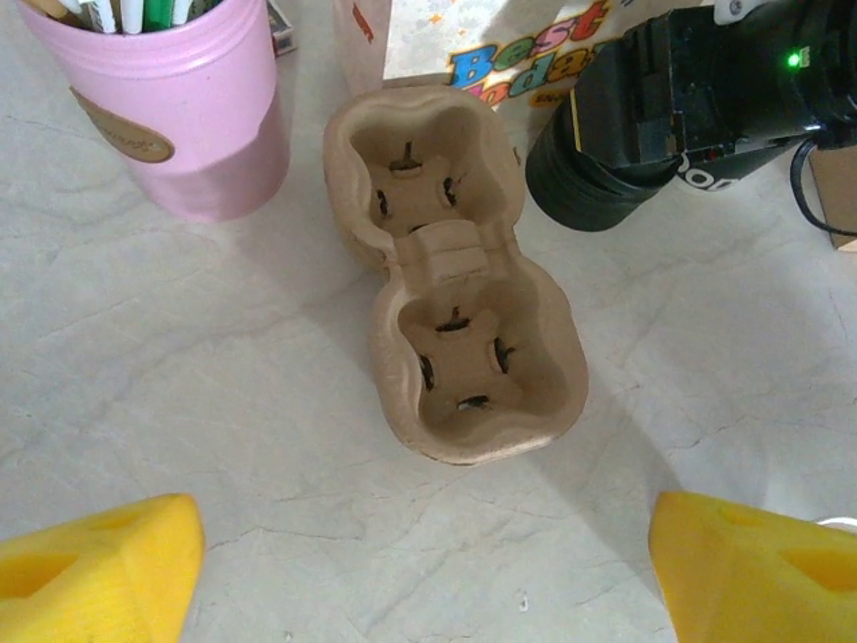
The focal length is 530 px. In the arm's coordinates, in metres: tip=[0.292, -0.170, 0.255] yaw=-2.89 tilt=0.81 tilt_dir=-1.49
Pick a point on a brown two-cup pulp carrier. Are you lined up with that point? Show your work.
Brown two-cup pulp carrier: at (455, 281)
Where the gripper would land if lowered vertically: (354, 515)
Offset right in the picture ≈ 0.046 m
Offset up in the picture ≈ 0.118 m
Picture right, in the arm's axes = (cos(yaw), sin(yaw)) = (cos(-2.89), sin(-2.89)) = (-0.969, -0.249)
Picture up, in the arm's axes = (-sin(yaw), cos(yaw)) = (0.249, -0.969)
Move = offset right × picture right + offset up × picture up = 0.046 × (-0.969, -0.249) + 0.118 × (0.249, -0.969) = (-0.015, -0.126) m
Goal = tip + move = (0.292, -0.170) + (-0.015, -0.126) = (0.277, -0.296) m
Length of the move = √((-0.015)² + (-0.126)²) = 0.127 m
Lined up (within 0.02 m)? 0.127 ≥ 0.02, so no
